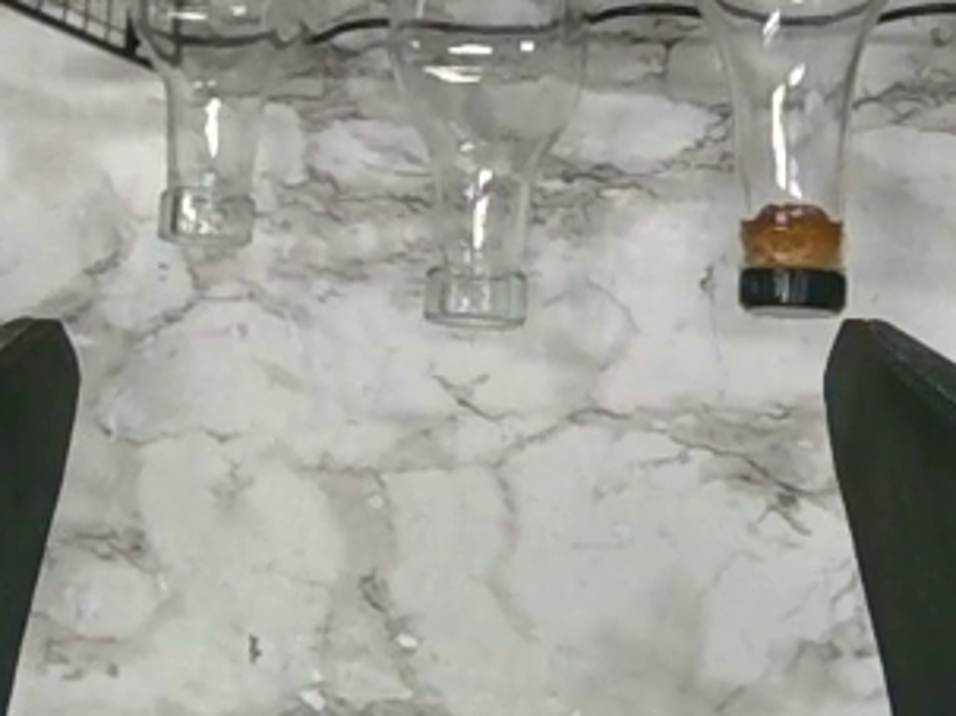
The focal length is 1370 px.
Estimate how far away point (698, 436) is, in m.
0.43
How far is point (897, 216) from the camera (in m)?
0.42
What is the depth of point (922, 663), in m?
0.12
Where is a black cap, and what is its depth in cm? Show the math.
Location: (777, 291)
Endpoints: (739, 291), (847, 291)
Apparent size = 847 - 739 = 108 px
Physical size ≈ 2.8 cm
Distance = focal length * physical size / apparent size = 1370 * 2.8 / 108 = 35.5 cm
